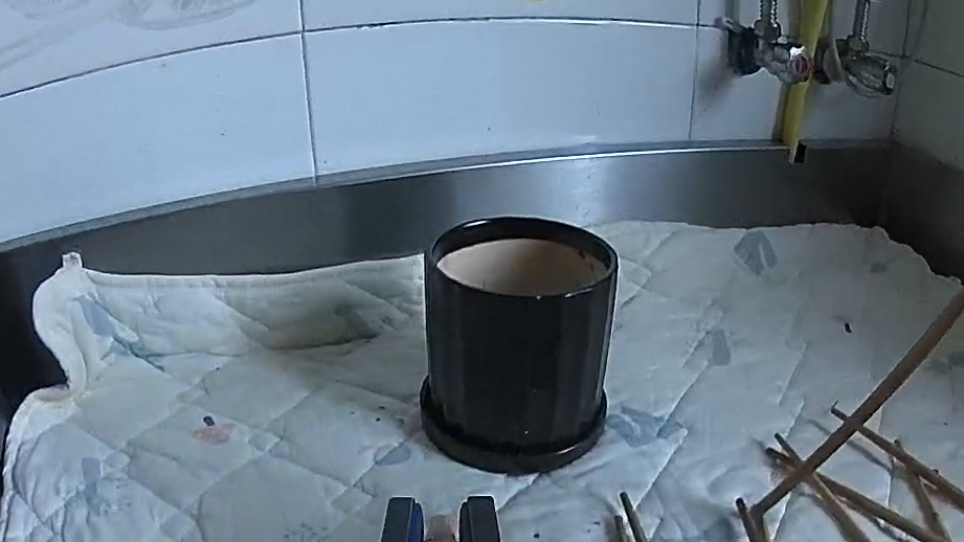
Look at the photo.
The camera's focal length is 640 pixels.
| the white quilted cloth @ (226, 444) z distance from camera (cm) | 38 |
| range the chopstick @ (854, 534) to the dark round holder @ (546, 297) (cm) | 21 |
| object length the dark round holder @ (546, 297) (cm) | 15 |
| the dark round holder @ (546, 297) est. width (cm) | 10 |
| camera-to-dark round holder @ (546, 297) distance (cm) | 30 |
